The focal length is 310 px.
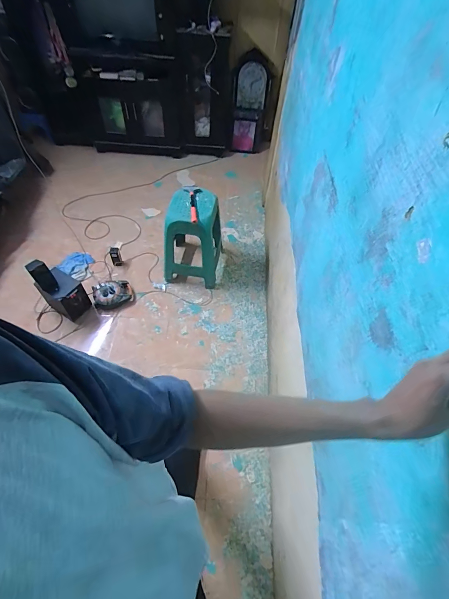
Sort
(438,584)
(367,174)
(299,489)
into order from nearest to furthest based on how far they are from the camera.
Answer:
1. (438,584)
2. (367,174)
3. (299,489)

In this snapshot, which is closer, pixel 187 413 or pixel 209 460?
pixel 187 413

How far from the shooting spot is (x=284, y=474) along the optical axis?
139.7 centimetres

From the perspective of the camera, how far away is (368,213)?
0.683 meters

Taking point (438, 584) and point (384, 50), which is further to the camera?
point (384, 50)

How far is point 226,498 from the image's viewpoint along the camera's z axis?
1.375 m

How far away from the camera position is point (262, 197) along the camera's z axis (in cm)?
250.3

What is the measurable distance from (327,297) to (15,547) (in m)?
0.830

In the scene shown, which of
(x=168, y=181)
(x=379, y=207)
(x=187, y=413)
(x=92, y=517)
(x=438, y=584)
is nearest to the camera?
(x=92, y=517)

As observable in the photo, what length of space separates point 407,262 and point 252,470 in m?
1.244

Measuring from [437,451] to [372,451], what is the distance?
0.182 meters

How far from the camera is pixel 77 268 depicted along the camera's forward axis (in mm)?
1944

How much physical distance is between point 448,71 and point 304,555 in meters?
1.389

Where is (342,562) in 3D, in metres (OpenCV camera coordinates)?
(0.253, 0.564, 0.662)

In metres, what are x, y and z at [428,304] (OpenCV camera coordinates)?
(0.307, 0.008, 0.465)

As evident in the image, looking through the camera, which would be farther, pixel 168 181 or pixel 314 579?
pixel 168 181

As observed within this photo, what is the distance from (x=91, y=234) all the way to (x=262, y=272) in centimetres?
125.2

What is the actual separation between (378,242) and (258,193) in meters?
2.036

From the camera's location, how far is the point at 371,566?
55.1 centimetres

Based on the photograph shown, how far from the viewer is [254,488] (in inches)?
55.11

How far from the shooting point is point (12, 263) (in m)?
2.044

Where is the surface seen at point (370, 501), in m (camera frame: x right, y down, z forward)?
(0.269, 0.373, 0.571)

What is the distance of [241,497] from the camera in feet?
4.542
